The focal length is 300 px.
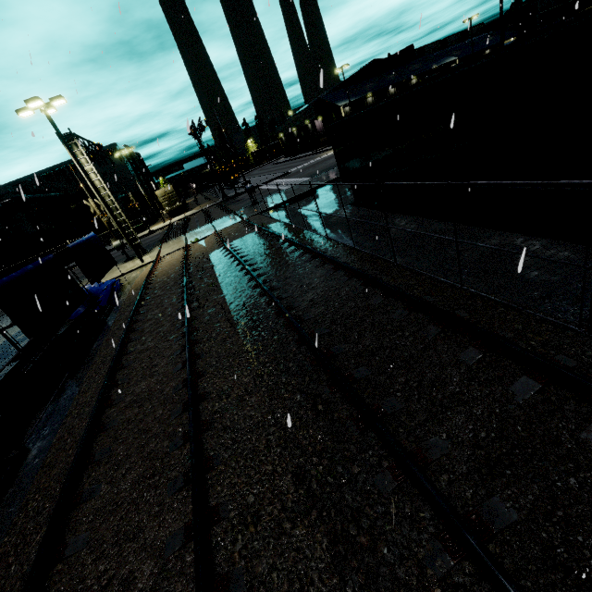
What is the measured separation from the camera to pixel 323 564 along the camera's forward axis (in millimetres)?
2912

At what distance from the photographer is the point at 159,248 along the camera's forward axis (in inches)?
884

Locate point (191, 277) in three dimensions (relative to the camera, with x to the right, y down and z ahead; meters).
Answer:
(-4.53, -0.78, 12.77)

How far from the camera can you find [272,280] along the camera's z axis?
9.33m

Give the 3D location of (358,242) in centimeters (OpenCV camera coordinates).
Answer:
(209, -178, 992)

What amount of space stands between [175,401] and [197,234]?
18.9 meters

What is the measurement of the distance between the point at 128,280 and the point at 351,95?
163ft

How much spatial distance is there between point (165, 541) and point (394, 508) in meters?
2.74

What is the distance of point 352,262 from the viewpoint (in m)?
8.41

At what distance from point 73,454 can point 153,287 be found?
9.31 meters

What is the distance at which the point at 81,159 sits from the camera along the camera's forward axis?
19.8 metres

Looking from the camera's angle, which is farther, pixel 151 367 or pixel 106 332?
pixel 106 332

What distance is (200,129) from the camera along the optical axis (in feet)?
114

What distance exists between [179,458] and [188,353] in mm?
2597

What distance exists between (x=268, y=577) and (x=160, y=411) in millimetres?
3702

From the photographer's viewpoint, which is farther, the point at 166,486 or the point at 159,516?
the point at 166,486

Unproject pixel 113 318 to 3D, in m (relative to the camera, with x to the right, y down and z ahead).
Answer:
(-7.67, 0.95, 12.42)

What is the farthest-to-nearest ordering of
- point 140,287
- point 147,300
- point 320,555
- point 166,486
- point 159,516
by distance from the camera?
point 140,287
point 147,300
point 166,486
point 159,516
point 320,555

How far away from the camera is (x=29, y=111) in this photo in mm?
16047

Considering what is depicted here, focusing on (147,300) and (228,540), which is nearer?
(228,540)

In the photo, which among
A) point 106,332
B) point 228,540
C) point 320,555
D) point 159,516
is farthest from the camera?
point 106,332

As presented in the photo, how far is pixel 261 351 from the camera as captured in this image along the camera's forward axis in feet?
21.0

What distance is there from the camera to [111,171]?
62875 mm
